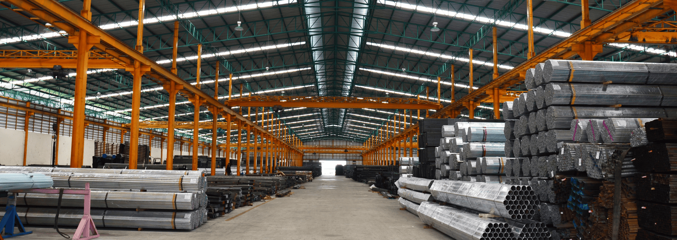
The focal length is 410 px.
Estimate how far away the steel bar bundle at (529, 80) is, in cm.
743.4
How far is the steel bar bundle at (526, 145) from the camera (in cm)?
735.5
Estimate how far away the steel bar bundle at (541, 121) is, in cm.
685.2
